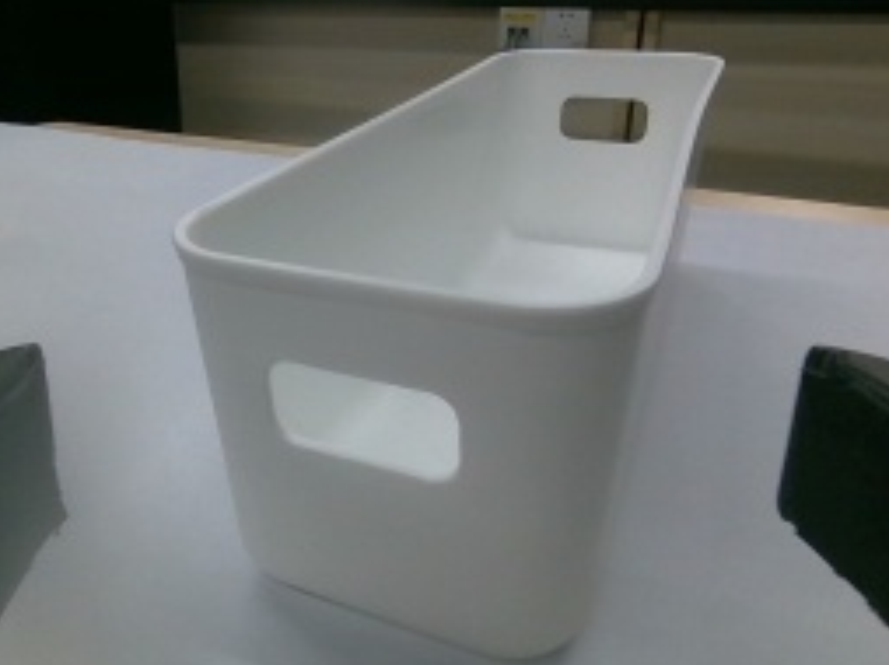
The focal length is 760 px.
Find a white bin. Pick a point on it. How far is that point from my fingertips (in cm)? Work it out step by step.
Where the fingertips would meet: at (405, 364), depth ≈ 11.2 cm
White bin: at (365, 355), depth ≈ 14.2 cm
Forward = object depth − fingertip depth = 14.2 − 11.2 = 3.0 cm
Right of the fingertips ≈ -0.5 cm
Down from the fingertips ≈ 0.0 cm
Total distance = √(forward² + right² + down²) = √(3.0² + (-0.5)² + 0.0²) = 3.0 cm
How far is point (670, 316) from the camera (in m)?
0.33
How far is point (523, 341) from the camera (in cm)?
12.6
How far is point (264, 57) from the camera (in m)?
1.73
